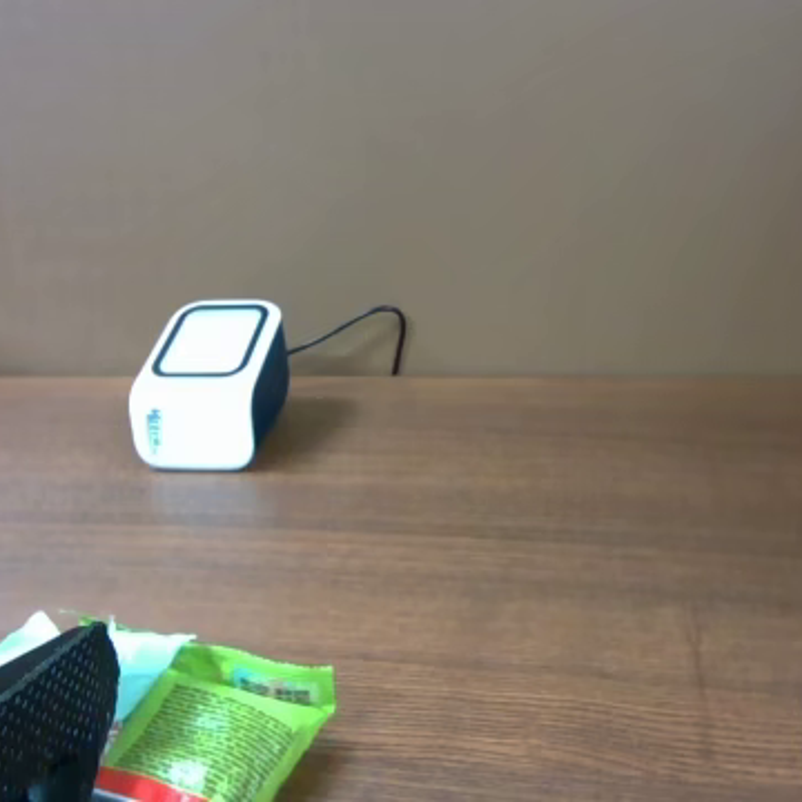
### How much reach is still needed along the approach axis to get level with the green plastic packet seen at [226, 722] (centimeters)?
About 11.9 cm, forward only.

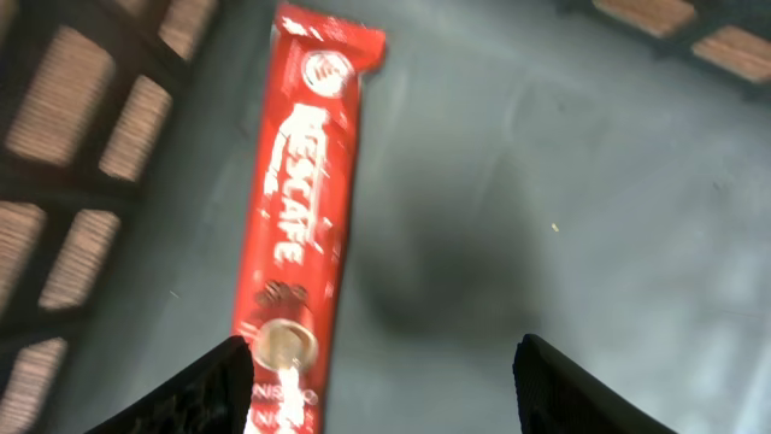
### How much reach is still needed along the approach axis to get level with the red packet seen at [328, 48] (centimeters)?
About 6.2 cm, forward only.

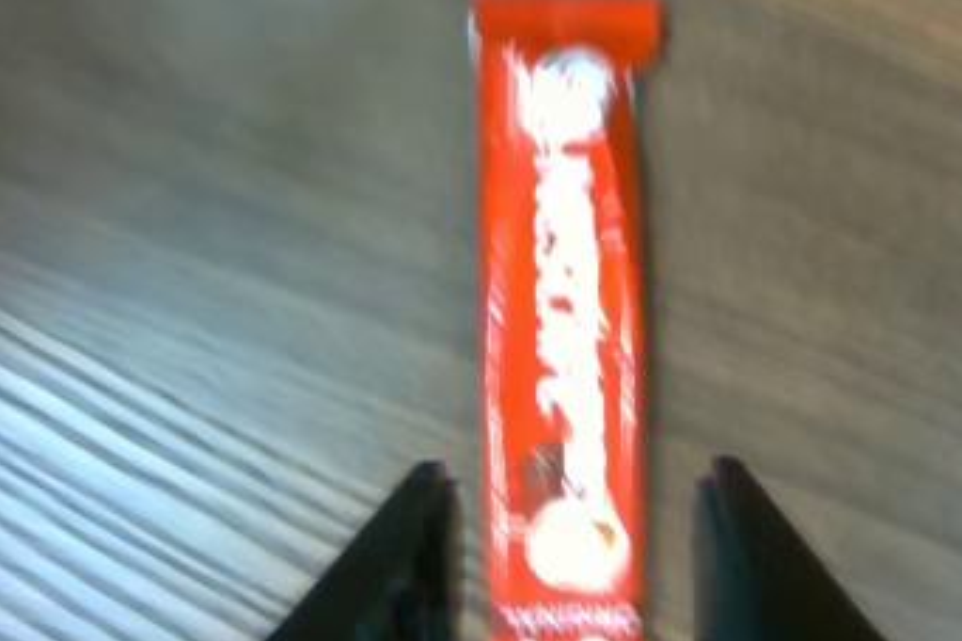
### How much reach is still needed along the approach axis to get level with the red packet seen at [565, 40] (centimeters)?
About 9.9 cm, forward only.

